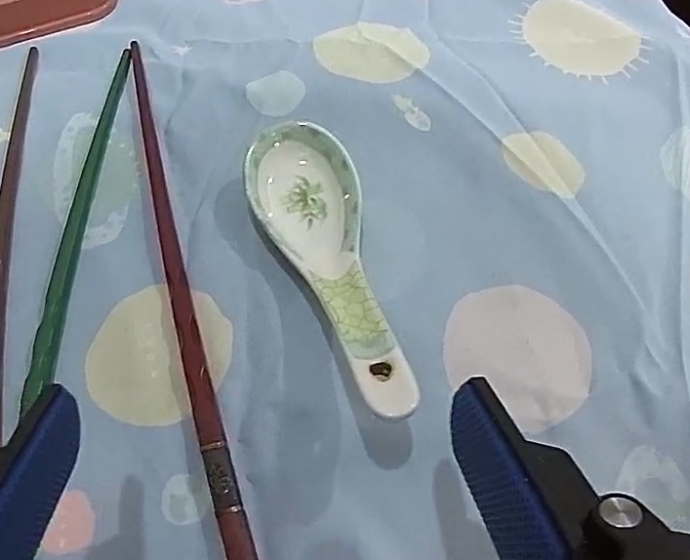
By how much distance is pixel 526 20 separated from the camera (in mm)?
274

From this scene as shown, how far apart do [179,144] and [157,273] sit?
2.38 inches

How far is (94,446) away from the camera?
0.510 feet

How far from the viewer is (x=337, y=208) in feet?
0.668

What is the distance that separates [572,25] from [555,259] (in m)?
0.150

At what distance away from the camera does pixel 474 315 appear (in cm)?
18.1

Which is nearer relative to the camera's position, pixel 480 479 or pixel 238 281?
pixel 480 479

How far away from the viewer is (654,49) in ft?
0.843

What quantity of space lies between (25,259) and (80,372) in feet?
0.174

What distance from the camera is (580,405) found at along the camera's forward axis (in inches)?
6.44

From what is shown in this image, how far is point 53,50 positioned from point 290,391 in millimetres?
221

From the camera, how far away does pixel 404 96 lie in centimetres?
23.6

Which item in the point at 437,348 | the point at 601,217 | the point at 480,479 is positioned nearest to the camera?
the point at 480,479

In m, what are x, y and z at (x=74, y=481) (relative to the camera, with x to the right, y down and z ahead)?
(-0.073, 0.057, 0.149)

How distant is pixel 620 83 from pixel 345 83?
0.128 metres

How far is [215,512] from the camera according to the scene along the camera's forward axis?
5.79 inches

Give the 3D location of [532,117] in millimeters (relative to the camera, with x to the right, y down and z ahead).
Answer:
(78, -64, 233)

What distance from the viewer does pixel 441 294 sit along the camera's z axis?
0.186 m

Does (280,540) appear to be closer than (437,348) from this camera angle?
Yes

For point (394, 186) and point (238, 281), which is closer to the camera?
point (238, 281)

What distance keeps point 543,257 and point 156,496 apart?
5.46 inches

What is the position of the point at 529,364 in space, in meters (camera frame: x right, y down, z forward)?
(0.054, 0.025, 0.172)

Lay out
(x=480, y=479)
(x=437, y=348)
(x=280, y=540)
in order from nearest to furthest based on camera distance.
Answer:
(x=480, y=479)
(x=280, y=540)
(x=437, y=348)
